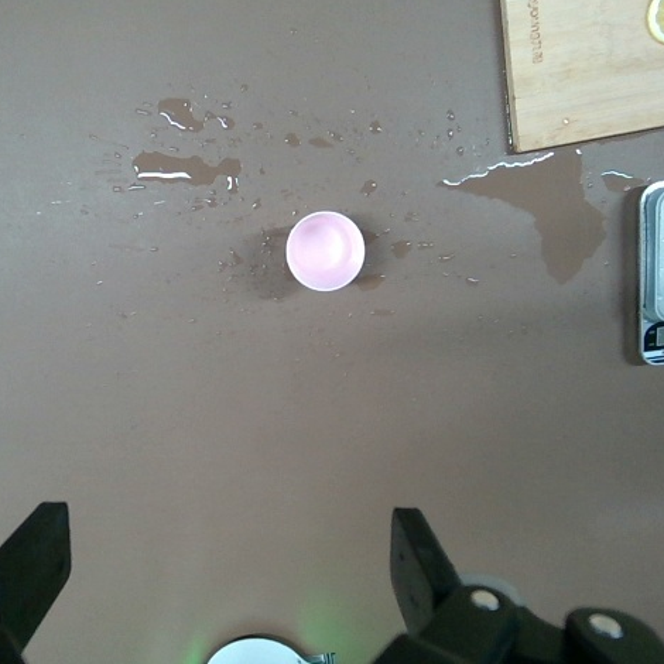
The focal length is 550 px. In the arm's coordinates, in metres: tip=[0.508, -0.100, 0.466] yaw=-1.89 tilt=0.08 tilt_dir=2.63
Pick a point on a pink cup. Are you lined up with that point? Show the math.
Pink cup: pixel (325, 246)
Where the gripper would land: (263, 316)
Gap right in the image ≈ 0.069 m
Gap up in the image ≈ 0.079 m
Image right, in the arm's axes = (cos(yaw), sin(yaw)) = (cos(-1.89), sin(-1.89)) = (-0.314, -0.949)
Image up, in the arm's axes = (-sin(yaw), cos(yaw)) = (0.949, -0.314)
Move = gap right * image right + gap up * image up = 0.069 * (-0.314, -0.949) + 0.079 * (0.949, -0.314) = (0.053, -0.090) m
Goal = tip + move = (0.508, -0.100) + (0.053, -0.090) = (0.561, -0.190) m
Distance to move = sqrt(0.053^2 + (-0.090)^2) = 0.104 m
Lined up (within 0.02 m)? 0.104 >= 0.02, so no
